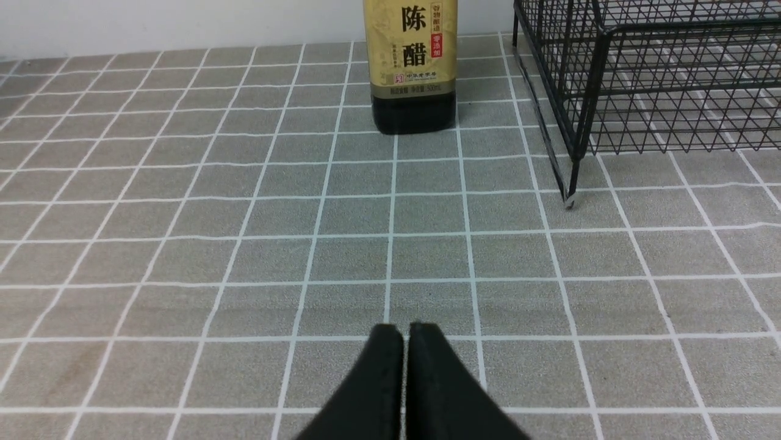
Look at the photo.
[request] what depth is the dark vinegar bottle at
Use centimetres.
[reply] 37.2cm.
